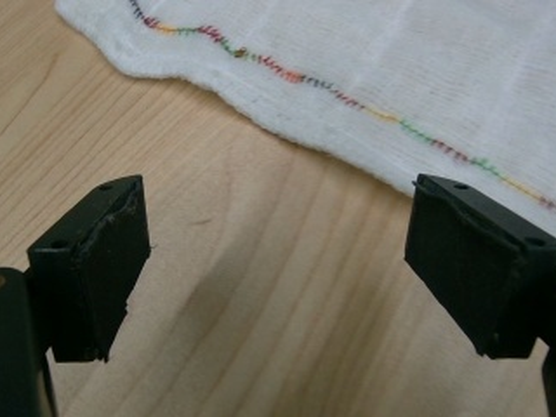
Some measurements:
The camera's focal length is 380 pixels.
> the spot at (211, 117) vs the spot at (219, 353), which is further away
Of the pair the spot at (211, 117) and the spot at (219, 353), the one farther out is the spot at (211, 117).
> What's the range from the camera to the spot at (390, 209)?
The depth of the spot at (390, 209) is 12.8 centimeters.
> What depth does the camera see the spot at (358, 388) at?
The z-distance from the camera to the spot at (358, 388) is 10.7 centimeters.
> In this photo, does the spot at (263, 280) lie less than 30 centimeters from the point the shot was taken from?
yes
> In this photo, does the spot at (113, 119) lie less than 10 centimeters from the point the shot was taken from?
no
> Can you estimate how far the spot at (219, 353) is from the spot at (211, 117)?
The actual distance between the spot at (211, 117) and the spot at (219, 353) is close to 8.6 centimeters.
